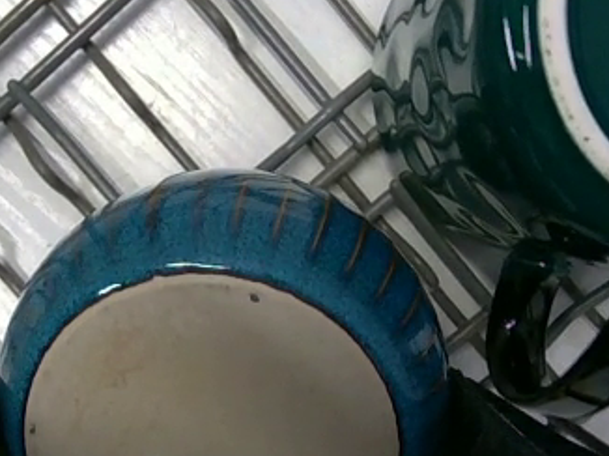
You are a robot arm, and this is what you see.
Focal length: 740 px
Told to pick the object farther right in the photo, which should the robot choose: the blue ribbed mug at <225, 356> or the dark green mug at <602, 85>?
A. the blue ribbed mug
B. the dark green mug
B
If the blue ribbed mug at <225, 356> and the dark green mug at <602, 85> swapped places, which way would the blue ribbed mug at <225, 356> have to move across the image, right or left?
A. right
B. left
A
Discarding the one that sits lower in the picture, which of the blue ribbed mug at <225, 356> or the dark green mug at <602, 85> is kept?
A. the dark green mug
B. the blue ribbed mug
A
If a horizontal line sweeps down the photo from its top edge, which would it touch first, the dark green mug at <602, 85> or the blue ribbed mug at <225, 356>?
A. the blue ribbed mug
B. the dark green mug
B
